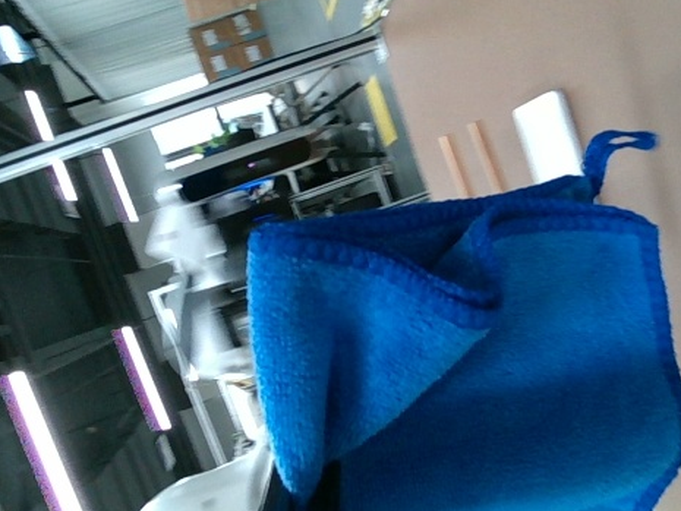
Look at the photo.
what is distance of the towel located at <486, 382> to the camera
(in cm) Judging by eye, the towel located at <486, 382> is 15.9cm from the camera.
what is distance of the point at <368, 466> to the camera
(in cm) Judging by eye, the point at <368, 466> is 15.2cm from the camera.
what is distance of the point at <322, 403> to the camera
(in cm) Judging by eye, the point at <322, 403> is 13.9cm from the camera.
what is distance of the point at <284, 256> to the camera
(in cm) Judging by eye, the point at <284, 256> is 13.6cm from the camera.
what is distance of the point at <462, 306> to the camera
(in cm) Judging by eye, the point at <462, 306> is 13.6cm from the camera.
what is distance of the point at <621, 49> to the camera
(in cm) Judging by eye, the point at <621, 49> is 55.9cm from the camera.
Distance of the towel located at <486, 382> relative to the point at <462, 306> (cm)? A string stretched from the point at <462, 306> to the towel located at <486, 382> would measure 3.5cm.
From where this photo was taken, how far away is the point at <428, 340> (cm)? In camera coordinates, the point at <428, 340> has a depth of 13.9cm.
